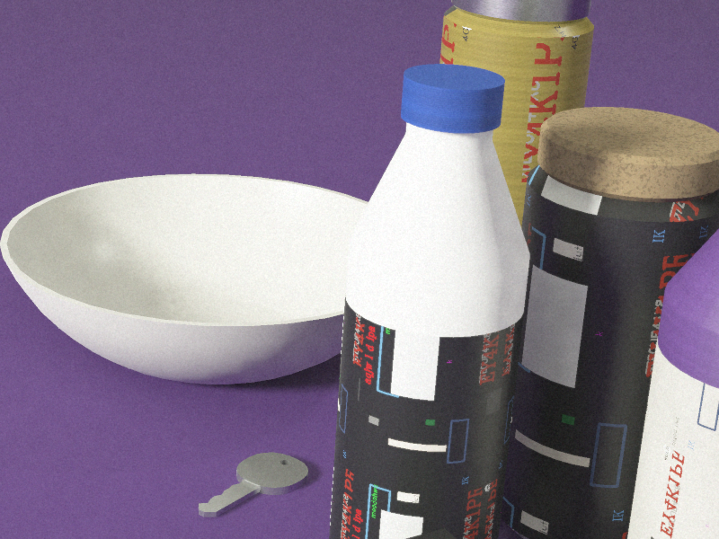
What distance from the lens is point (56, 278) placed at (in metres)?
0.685

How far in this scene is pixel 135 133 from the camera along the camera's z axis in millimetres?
981

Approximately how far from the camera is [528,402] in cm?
52.3

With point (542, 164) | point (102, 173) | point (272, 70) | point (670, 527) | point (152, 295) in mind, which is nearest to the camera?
point (670, 527)

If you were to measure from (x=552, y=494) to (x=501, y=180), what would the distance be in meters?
0.129

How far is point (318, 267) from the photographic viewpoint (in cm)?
73.0

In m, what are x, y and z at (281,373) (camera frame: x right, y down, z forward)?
(-0.032, 0.043, 0.629)

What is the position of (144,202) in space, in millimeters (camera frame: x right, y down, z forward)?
(-105, -33, 741)

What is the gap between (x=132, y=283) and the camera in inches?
28.33

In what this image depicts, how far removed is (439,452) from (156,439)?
6.80 inches

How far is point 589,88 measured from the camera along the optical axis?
1.167 m

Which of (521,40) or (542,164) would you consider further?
(521,40)

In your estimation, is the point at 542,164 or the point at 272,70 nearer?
the point at 542,164

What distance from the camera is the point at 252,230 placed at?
748 mm

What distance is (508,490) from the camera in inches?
21.28

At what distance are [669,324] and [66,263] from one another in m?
0.334
